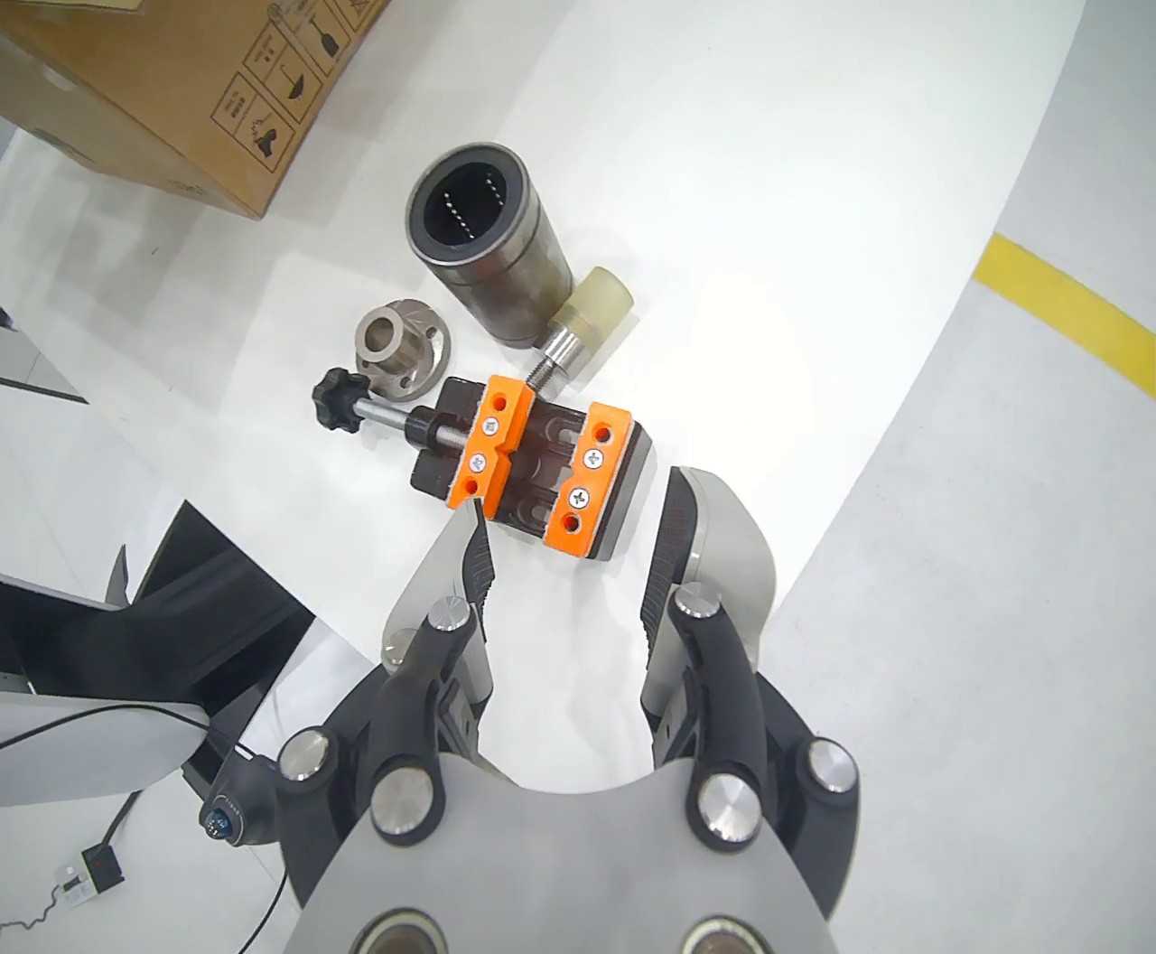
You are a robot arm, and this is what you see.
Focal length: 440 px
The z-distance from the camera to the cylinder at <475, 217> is 18 centimeters.
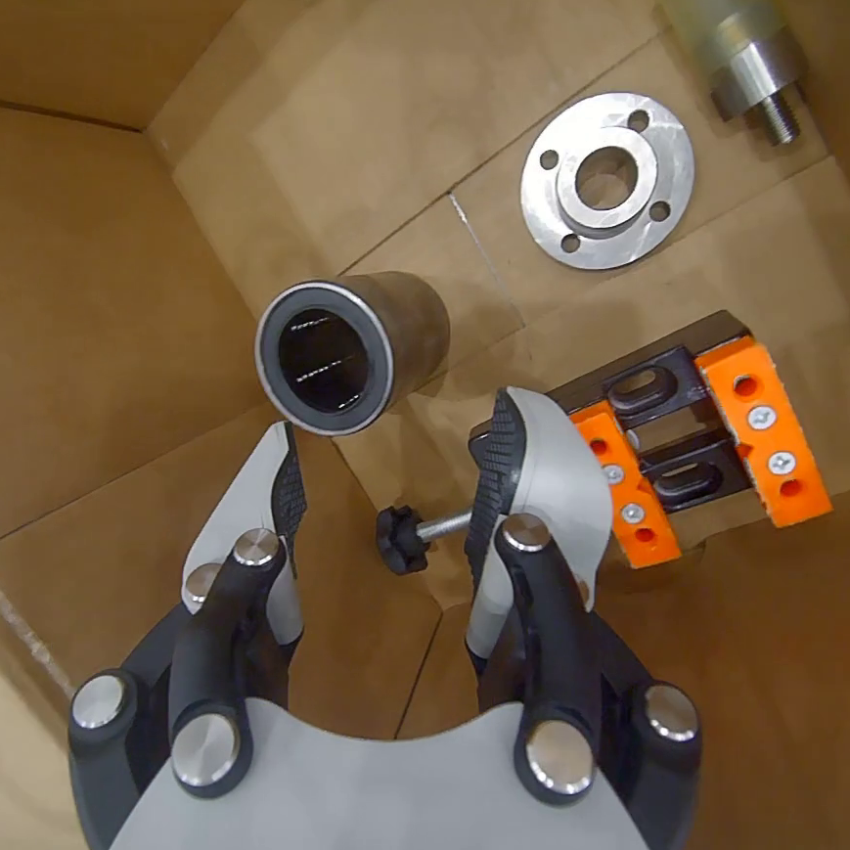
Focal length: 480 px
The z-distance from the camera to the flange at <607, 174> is 17 centimeters.
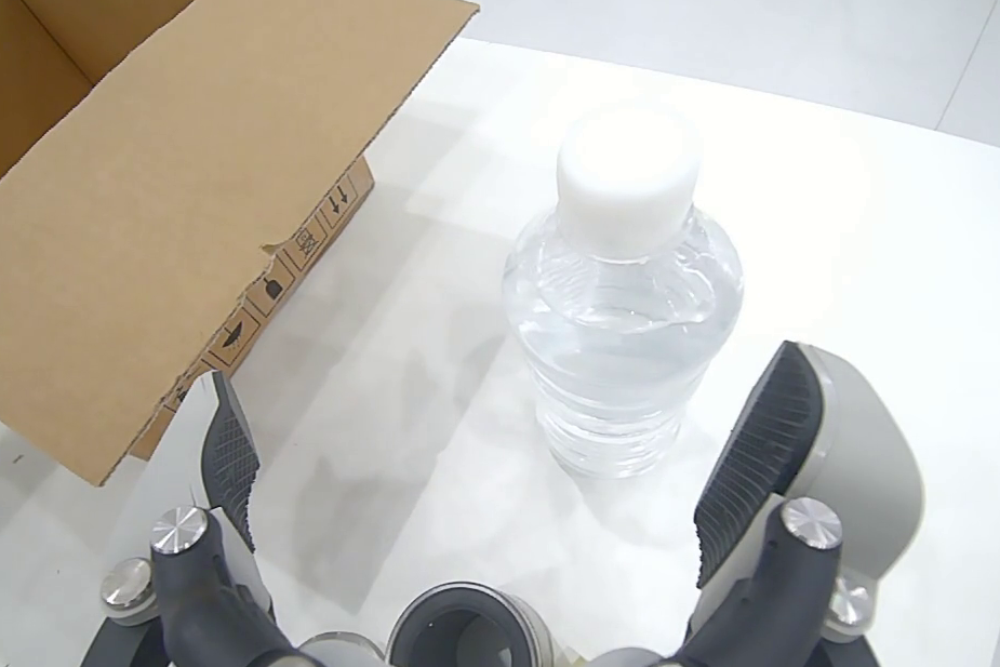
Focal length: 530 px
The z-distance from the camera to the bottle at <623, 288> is 12 centimeters.
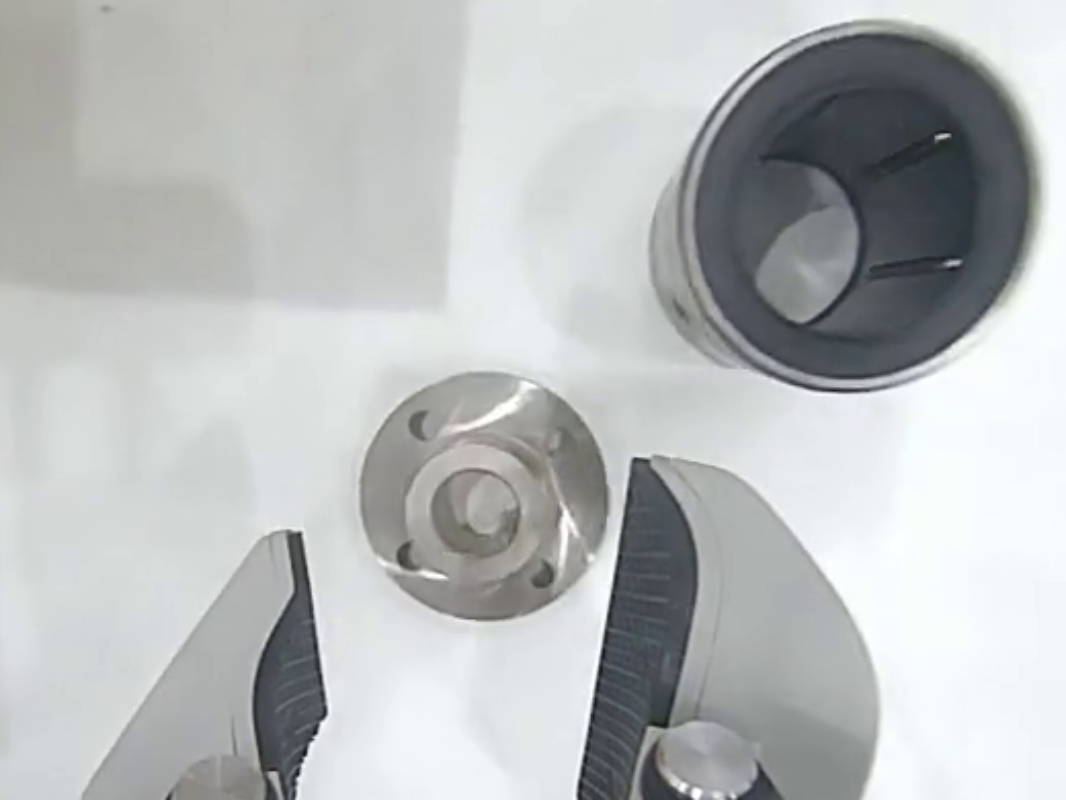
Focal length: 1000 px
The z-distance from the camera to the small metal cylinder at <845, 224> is 21 centimeters.
